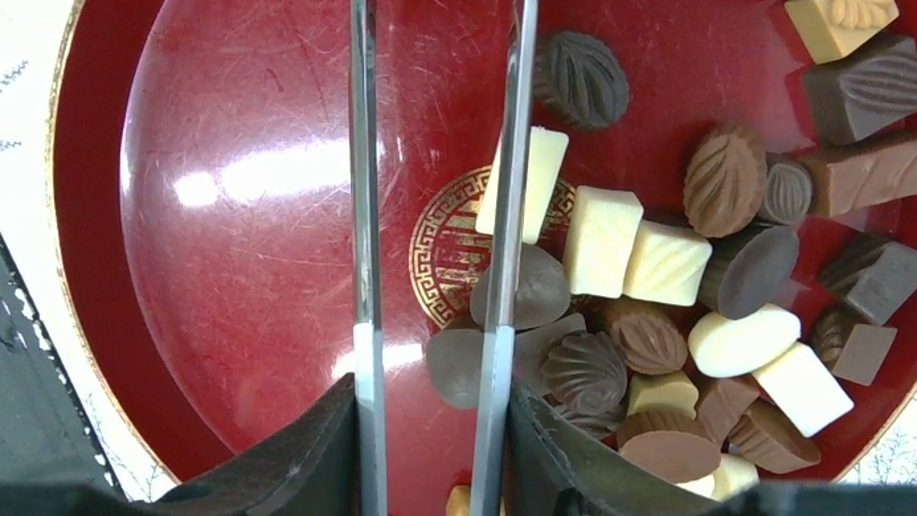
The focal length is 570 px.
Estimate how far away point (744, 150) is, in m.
0.173
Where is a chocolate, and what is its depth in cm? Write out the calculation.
Location: (724, 184)
Opposite edges: (720, 235), (730, 123)
Size in pixels = √((730 - 720)² + (235 - 123)²) = 112 px
True size ≈ 3.5 cm
Depth = focal length × true size / size in pixels = 570 × 3.5 / 112 = 17.8 cm
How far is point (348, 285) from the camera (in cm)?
21.5
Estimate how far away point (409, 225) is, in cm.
20.5
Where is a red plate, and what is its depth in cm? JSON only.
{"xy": [205, 207], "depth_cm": 20.4}
